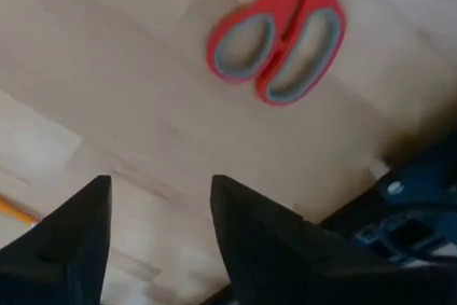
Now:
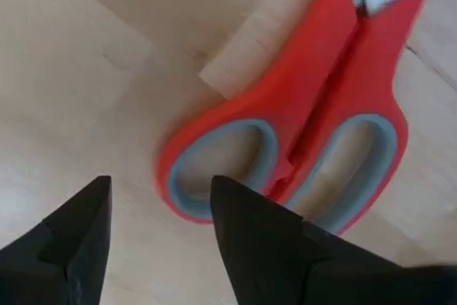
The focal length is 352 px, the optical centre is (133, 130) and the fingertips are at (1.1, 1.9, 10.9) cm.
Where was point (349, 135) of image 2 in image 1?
[315, 22]
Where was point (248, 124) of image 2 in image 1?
[260, 18]
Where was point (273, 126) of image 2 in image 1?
[273, 18]
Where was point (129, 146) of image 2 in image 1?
[191, 38]
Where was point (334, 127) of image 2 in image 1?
[306, 18]
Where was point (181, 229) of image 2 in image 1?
[220, 91]
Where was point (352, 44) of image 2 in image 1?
out of view
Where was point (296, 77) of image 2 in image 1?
out of view
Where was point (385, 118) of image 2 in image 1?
[333, 11]
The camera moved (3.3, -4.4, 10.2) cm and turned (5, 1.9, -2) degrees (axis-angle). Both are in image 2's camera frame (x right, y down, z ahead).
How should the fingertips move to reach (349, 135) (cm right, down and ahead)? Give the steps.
Same point in image 1: (315, 22)
Lens distortion: small
Corrected for the turn = (315, 22) rotated by (-5, -1.9, 2) degrees = (300, 62)
Disparity in y = 62 - 135 = -73 px
Pixels from centre = 62 - 130 = -68 px
Depth = (focal length * move down - pixels from centre * move ahead) / disparity = (352 * (-4.4) - (-68) * 10.2) / (-73) = (-1548.8 - (-693.6)) / (-73) = -855.2 / (-73) = 11.7 cm
Right of the camera = (x - centre x) * depth / focal length = (349 - 133) * 11.7 / 352 = 7.2 cm
Down from the camera = (y - centre y) * depth / focal length = (135 - 130) * 11.7 / 352 = 0.2 cm
Offset = (right, down, depth) - fingertips = (7.2, 0.2, 11.7) - (1.1, 1.9, 10.9) = (6.1, -1.7, 0.8) cm
Is that point where the fingertips would close? no
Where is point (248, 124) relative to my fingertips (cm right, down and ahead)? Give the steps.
Same point in image 1: (260, 18)
Lens distortion: small
Corrected for the turn = (260, 18) rotated by (-5, -1.9, 2) degrees = (247, 56)
Disparity in y = 56 - 124 = -68 px
Pixels from centre = 56 - 130 = -74 px
Depth = (focal length * move down - pixels from centre * move ahead) / disparity = (352 * (-4.4) - (-74) * 10.2) / (-68) = (-1548.8 - (-754.8)) / (-68) = -794 / (-68) = 11.7 cm
Right of the camera = (x - centre x) * depth / focal length = (248 - 133) * 11.7 / 352 = 3.8 cm
Down from the camera = (y - centre y) * depth / focal length = (124 - 130) * 11.7 / 352 = -0.2 cm
Offset = (right, down, depth) - fingertips = (3.8, -0.2, 11.7) - (1.1, 1.9, 10.9) = (2.7, -2.1, 0.8) cm
Is that point where the fingertips would close? maybe
